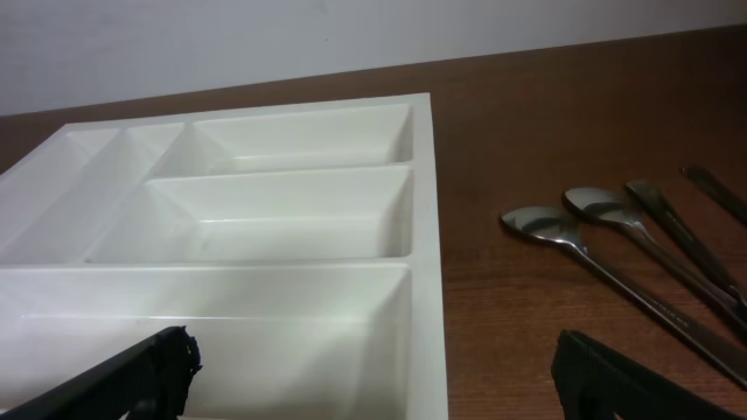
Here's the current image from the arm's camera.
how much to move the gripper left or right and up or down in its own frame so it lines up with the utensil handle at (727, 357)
right 0.205 m, down 0.096 m
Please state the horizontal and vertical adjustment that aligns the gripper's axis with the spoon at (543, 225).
right 0.137 m, down 0.066 m
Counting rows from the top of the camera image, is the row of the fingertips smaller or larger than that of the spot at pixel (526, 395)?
smaller
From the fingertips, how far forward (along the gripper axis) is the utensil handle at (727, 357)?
0.091 m
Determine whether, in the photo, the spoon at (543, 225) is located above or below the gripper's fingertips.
above
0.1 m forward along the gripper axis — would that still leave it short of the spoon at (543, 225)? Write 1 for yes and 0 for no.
1
